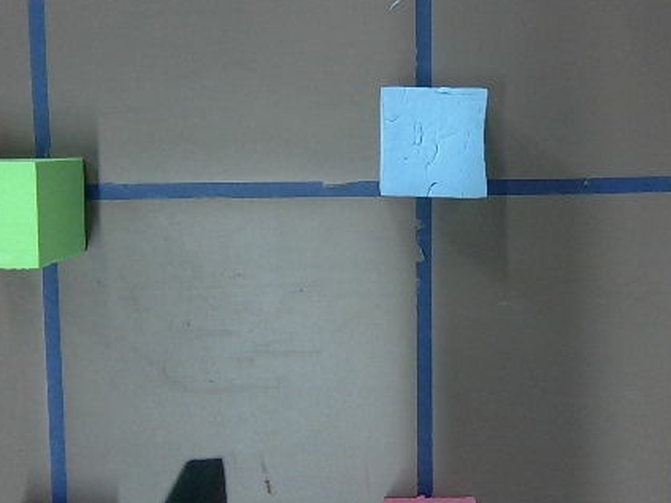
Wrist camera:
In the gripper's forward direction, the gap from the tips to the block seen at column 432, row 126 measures 249 millimetres.
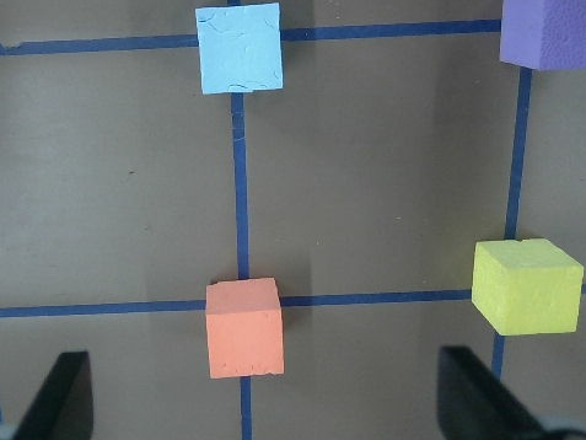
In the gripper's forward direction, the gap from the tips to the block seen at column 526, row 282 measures 282 millimetres.
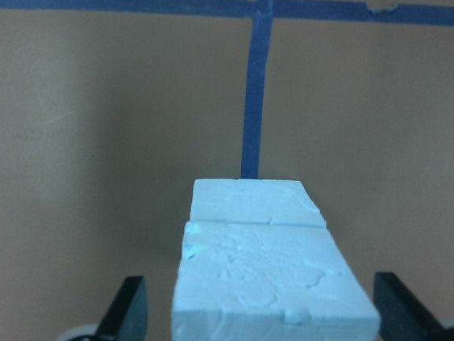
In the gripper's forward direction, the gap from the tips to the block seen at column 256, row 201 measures 25 millimetres.
